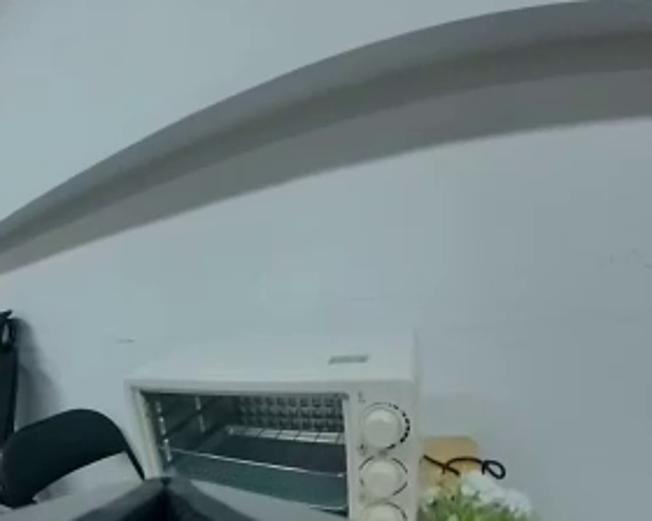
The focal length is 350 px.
pixel column 261, row 263 range from camera ... 83.5 cm
can see the oven ... Yes
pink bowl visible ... No
pixel column 278, row 180 observed depth ... 82.5 cm
